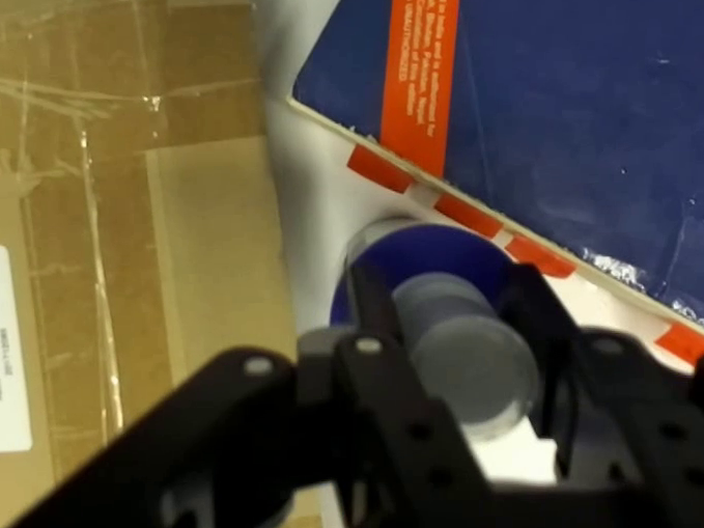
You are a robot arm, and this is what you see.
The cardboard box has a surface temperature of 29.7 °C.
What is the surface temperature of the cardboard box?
The surface temperature of the cardboard box is 29.7 °C.
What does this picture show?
It shows a black gripper over a cylindrical object with a pale end, between a taped cardboard box and a dark blue book.
For my depth test, please say which of the surface at (294, 218) and the surface at (1, 265) is the farther object.
The surface at (294, 218)
50cm — is the surface at (92, 369) closer than that to the camera?
Yes
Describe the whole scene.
A black gripper reaches in from the bottom of the view, around a cylindrical object with a pale round end and a blue part below it. A brown cardboard box with clear tape lies on the left, and a dark blue book with an orange strip is at the upper right. They are on a white surface, and there are red-orange marks along the edge of the book.
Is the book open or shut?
The book is shut.
How far is the blue book at (597, 39) from me, looking through this camera? A rough figure will do.
27cm
Compare the depth of the cardboard box at (78, 238) and the surface at (341, 141). Which is farther?
The surface at (341, 141)
